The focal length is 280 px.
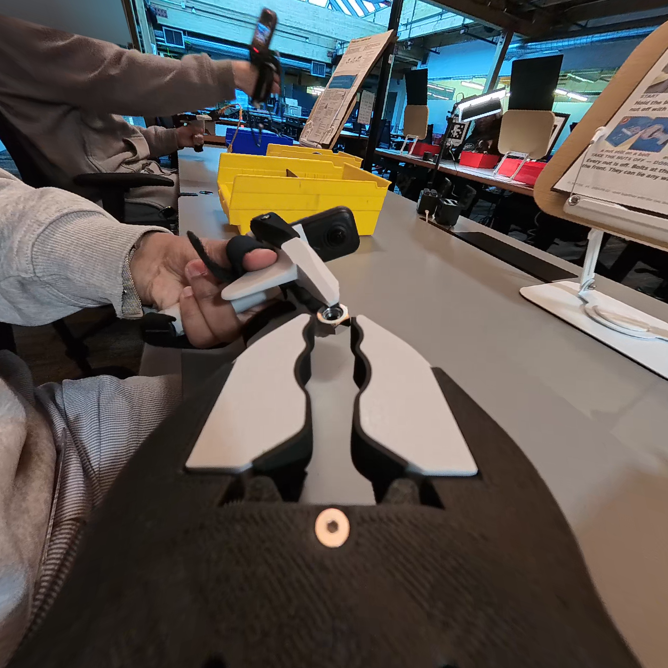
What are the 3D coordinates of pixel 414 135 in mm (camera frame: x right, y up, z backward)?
(723, 1778, -2506)

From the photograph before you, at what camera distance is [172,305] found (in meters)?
0.223

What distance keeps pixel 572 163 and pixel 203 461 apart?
0.518 m

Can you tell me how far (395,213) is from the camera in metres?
0.782

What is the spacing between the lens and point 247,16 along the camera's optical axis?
4.963m

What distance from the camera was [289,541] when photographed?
4.8cm

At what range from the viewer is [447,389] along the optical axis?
0.087 m

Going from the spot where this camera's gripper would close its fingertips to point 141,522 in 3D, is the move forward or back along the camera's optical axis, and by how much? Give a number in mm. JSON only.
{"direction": "back", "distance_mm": 92}

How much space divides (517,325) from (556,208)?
6.56 inches

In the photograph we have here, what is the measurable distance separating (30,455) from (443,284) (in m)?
0.495

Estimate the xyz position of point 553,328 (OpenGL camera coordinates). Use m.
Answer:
(0.293, 0.007, -0.375)

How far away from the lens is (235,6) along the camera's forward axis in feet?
15.939

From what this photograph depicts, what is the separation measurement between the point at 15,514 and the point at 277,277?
223 millimetres

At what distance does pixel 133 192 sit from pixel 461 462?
113.9 centimetres

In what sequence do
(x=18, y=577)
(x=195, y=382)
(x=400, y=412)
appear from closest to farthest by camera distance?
(x=400, y=412) → (x=18, y=577) → (x=195, y=382)

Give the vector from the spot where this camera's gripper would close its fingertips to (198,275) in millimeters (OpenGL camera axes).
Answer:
(-94, 34, -49)

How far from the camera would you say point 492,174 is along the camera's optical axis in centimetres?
199.3

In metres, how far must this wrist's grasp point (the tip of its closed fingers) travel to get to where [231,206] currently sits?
0.391

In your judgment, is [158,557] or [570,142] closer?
[158,557]

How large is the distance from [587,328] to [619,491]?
0.824 feet

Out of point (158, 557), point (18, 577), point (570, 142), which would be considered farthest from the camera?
point (570, 142)

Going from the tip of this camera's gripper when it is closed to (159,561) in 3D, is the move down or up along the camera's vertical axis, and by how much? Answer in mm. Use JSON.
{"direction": "down", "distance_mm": 44}

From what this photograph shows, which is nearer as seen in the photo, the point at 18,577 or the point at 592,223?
the point at 18,577

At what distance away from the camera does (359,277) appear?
428 millimetres

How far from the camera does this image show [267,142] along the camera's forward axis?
121.6 centimetres

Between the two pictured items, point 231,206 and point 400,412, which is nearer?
point 400,412

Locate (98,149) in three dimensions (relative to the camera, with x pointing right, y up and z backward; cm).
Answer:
(-66.4, 52.1, -79.0)
